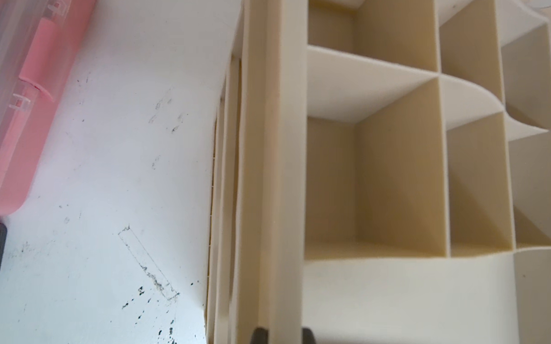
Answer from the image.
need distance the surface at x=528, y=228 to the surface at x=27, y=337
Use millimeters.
404
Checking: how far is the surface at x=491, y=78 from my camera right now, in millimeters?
163
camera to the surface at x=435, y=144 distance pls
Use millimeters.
135
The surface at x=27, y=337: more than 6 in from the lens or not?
Yes
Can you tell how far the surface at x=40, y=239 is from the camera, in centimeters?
29.1
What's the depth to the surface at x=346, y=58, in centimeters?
12.0
